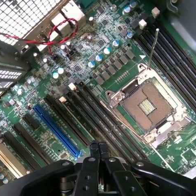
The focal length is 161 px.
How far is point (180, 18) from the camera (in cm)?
19.1
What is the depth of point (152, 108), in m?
0.217
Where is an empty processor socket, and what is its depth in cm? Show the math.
Position in the image: (147, 106)
Opposite edges: (134, 91), (161, 122)
Span in pixels = √((161 - 134)² + (122 - 91)²) = 41 px
Physical span ≈ 5.7 cm
Distance = focal length · physical span / span in pixels = 161 · 5.7 / 41 = 22.4 cm
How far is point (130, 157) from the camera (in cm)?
22.4
